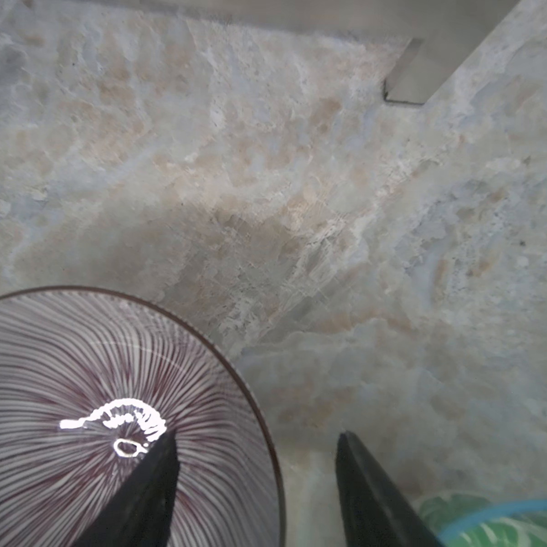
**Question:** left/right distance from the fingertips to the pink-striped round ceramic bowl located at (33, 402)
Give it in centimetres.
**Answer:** 7.3 cm left

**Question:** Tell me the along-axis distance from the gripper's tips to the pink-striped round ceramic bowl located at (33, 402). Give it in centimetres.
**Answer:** 1.2 cm

